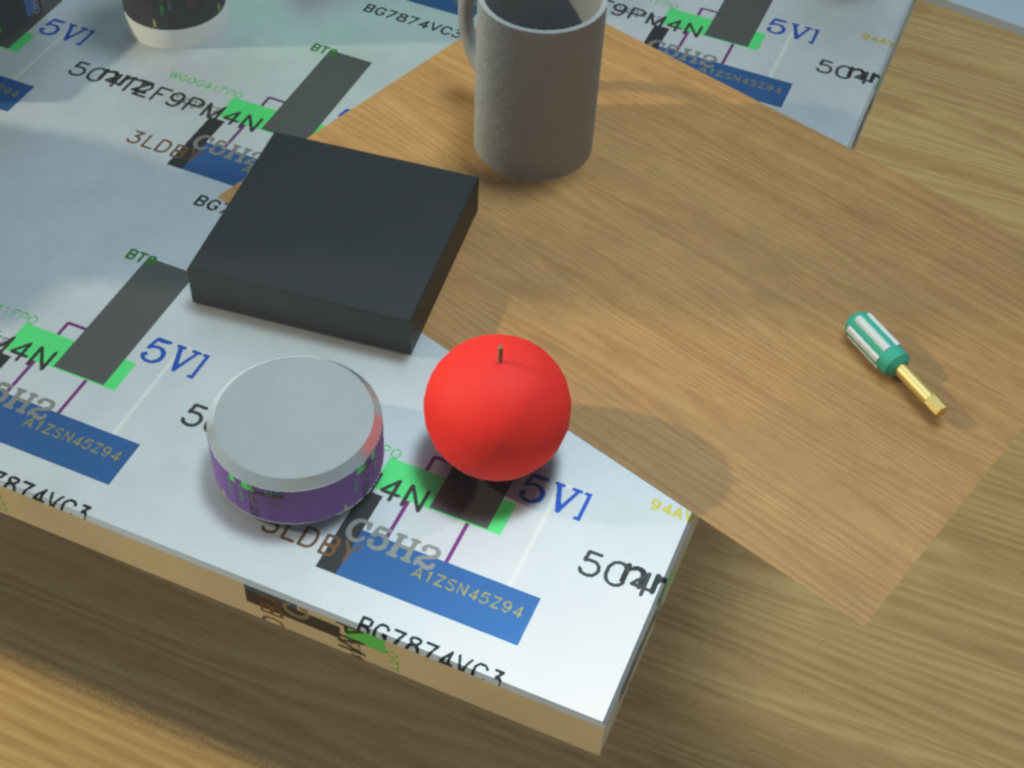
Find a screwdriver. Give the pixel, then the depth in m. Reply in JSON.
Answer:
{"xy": [889, 356], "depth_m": 0.759}

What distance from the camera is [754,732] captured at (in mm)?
1293

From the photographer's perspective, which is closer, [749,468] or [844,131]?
[749,468]

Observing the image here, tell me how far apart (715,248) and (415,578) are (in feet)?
0.93

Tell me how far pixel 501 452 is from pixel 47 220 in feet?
1.08

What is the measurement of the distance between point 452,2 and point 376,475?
1.373ft

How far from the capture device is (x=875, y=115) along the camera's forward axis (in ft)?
6.22

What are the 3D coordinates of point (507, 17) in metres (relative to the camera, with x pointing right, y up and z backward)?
(-0.003, 0.219, -0.853)

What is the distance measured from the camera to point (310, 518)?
0.68 metres

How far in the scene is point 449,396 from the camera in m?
0.67

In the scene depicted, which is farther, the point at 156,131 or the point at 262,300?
the point at 156,131

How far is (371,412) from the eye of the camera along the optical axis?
0.69 meters

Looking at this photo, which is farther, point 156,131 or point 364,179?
point 156,131

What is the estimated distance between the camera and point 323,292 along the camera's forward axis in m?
0.76

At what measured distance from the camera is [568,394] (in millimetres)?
691

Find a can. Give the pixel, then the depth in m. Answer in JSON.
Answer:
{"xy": [296, 439], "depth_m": 0.680}

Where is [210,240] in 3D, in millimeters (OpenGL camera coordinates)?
(-165, 78, -779)

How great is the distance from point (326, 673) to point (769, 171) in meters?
0.68

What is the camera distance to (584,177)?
86.8 centimetres
